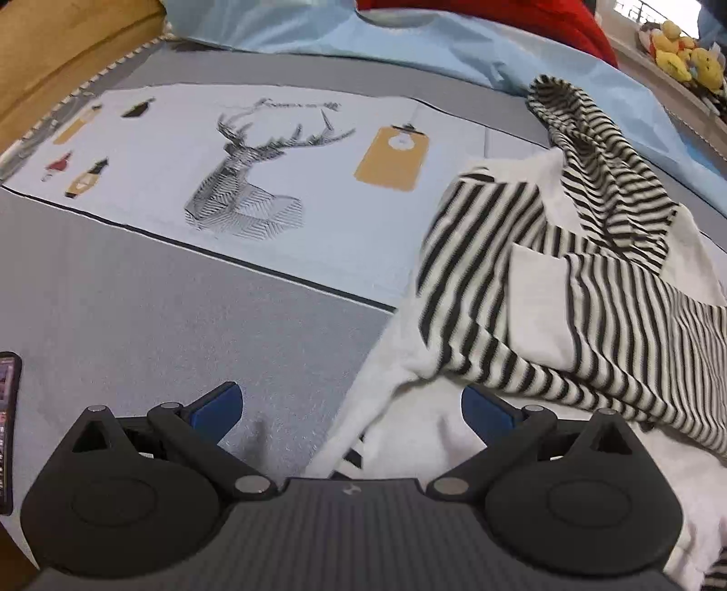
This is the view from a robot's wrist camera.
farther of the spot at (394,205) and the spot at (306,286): the spot at (394,205)
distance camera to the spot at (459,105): 434 mm
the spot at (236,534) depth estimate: 45 mm
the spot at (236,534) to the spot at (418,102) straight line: 518 mm
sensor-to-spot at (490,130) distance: 401 mm
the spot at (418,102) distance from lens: 425 mm
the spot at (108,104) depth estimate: 460 mm
